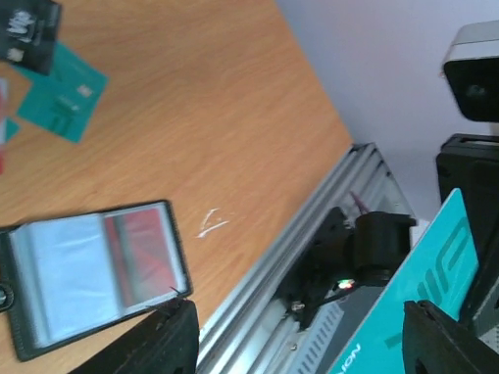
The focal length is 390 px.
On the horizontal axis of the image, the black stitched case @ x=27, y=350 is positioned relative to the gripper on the left.
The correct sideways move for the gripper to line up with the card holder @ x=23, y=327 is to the left.
